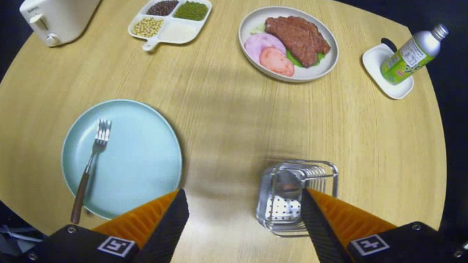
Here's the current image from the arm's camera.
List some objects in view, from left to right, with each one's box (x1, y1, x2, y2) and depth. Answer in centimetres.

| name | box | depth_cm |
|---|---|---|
| light blue plate | [61, 100, 182, 219] | 28.8 |
| fork with brown handle | [71, 119, 111, 225] | 29.8 |
| bread slice | [93, 189, 179, 249] | 9.0 |
| white divided dish | [238, 6, 338, 82] | 41.7 |
| cooked meat patty | [265, 16, 330, 67] | 39.1 |
| white divided dish | [362, 44, 414, 100] | 42.2 |
| green bottle | [381, 24, 448, 84] | 28.6 |

